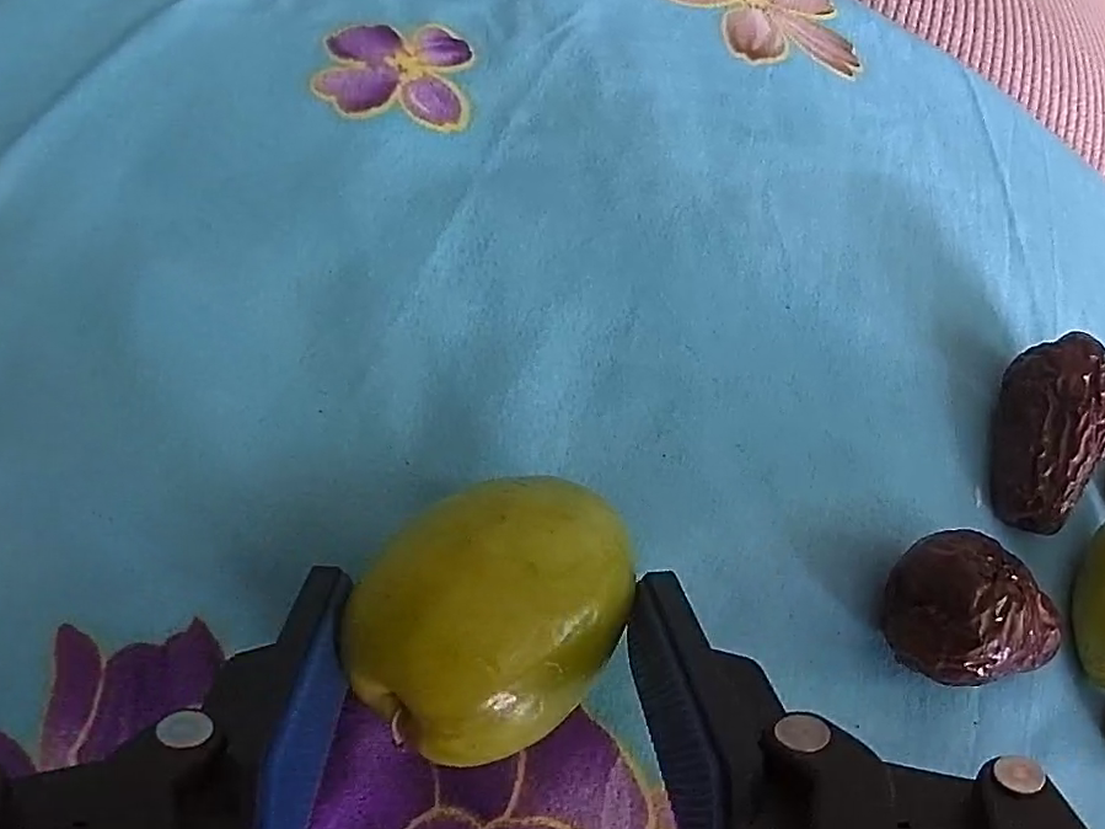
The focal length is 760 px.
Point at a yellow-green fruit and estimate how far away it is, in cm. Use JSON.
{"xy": [491, 629], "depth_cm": 9.8}
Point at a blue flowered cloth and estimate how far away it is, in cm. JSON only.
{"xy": [347, 285], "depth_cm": 14.8}
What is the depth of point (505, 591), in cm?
10.1
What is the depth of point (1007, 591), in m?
0.119
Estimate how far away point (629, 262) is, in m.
0.166
